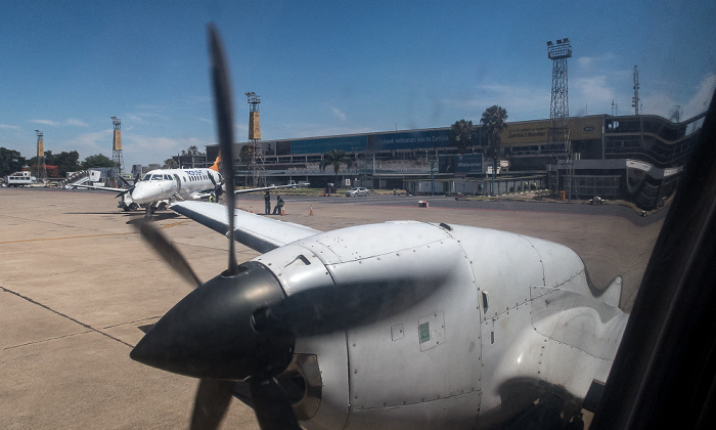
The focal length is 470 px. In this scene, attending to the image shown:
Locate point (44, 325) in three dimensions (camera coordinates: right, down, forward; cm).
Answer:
(-536, 188, 801)

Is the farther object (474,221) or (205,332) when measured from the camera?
(474,221)

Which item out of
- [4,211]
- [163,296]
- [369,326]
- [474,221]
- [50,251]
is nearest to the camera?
[369,326]

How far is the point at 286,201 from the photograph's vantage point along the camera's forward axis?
3434cm

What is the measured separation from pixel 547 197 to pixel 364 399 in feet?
5.67

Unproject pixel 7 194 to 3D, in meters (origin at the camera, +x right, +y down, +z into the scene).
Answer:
(-41.86, -2.51, 55.94)

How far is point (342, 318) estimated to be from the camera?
2.84 meters

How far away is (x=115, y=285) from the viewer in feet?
35.4

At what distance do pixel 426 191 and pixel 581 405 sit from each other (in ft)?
15.1

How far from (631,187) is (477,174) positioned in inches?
76.0

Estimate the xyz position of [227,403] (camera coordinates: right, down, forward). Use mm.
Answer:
(-867, 1255, 3113)

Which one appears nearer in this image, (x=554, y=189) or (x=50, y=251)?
(x=554, y=189)

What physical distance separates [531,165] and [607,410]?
165 centimetres

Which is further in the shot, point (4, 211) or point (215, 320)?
point (4, 211)

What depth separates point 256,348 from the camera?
2643 mm

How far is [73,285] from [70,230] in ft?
39.1

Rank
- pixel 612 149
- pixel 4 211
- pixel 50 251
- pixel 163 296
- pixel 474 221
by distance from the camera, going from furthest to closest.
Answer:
pixel 4 211, pixel 50 251, pixel 163 296, pixel 474 221, pixel 612 149

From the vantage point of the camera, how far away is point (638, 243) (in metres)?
2.31

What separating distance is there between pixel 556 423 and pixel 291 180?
16533 mm

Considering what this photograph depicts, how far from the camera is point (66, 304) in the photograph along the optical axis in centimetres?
923

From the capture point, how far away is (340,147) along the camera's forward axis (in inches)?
201

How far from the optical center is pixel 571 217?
310 centimetres

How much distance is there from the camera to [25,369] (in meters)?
6.21
